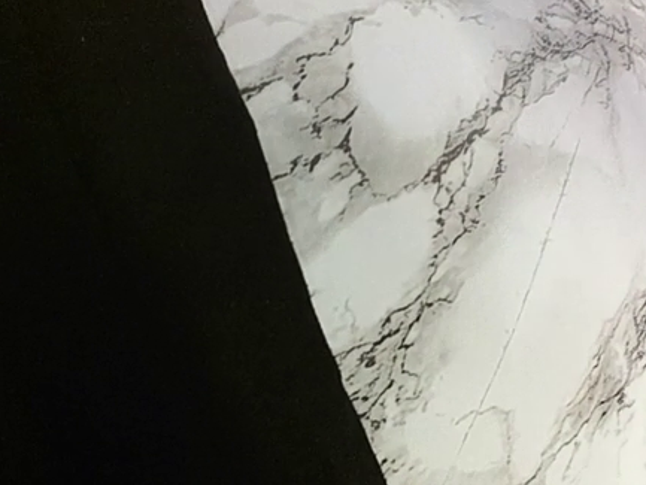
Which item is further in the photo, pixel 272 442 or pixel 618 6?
pixel 618 6

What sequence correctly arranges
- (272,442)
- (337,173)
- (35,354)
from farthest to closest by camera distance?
(337,173)
(272,442)
(35,354)

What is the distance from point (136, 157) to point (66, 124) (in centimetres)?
1.6

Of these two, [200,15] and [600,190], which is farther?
[600,190]

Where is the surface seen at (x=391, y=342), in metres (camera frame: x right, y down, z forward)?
(0.018, 0.026, 0.128)

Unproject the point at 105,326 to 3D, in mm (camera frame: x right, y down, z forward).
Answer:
(-43, 15, 91)

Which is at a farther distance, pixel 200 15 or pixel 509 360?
pixel 509 360

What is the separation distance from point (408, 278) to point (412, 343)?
0.018m

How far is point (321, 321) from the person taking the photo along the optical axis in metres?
0.121

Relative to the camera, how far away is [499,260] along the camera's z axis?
14.8 centimetres

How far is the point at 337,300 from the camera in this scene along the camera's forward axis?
12.3cm

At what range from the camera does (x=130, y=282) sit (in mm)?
95

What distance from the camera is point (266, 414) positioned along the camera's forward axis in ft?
0.343

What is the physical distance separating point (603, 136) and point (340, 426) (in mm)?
161

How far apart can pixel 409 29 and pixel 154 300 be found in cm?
10.9

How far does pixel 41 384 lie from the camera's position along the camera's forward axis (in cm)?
8.3

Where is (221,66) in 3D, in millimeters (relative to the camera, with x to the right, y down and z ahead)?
(-24, -42, 113)

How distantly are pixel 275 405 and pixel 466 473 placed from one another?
0.221ft

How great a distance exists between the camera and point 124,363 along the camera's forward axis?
9.2 centimetres

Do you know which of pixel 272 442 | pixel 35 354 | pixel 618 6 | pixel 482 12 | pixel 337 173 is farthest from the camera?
pixel 618 6

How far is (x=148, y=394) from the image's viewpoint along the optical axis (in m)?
0.093

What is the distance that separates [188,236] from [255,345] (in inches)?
1.08

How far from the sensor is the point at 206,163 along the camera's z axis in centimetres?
10.7
